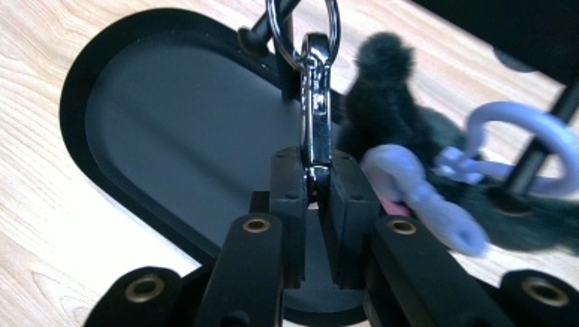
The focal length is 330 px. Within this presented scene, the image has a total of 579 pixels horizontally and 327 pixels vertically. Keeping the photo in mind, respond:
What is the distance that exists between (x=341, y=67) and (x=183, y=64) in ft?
0.44

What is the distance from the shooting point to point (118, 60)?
10.93 inches

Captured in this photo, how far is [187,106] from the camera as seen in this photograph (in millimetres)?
270

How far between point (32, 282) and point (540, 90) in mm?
436

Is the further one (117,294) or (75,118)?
(75,118)

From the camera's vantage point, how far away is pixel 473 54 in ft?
0.90

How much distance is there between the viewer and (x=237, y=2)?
29.0 cm

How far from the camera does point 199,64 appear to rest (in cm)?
27.6

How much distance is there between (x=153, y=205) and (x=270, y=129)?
0.11 meters

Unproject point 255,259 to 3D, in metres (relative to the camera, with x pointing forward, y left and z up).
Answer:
(0.061, 0.006, -0.018)

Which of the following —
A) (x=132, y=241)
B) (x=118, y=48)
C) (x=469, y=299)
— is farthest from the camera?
(x=118, y=48)

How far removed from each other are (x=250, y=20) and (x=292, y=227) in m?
0.26

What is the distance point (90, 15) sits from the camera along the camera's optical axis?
29.3 cm

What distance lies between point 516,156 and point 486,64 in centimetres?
7.9

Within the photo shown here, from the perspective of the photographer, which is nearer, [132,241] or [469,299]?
[469,299]

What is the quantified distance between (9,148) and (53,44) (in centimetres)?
10.0

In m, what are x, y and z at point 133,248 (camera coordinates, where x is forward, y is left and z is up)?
(0.252, 0.122, -0.067)

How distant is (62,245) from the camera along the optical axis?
255 mm

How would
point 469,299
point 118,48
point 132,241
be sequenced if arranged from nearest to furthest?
1. point 469,299
2. point 132,241
3. point 118,48

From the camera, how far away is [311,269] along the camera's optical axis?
24.5cm

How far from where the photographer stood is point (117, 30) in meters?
0.26

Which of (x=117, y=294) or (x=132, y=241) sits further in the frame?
(x=132, y=241)

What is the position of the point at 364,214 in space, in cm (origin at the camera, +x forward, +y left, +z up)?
(7.6, -1.7, -1.2)
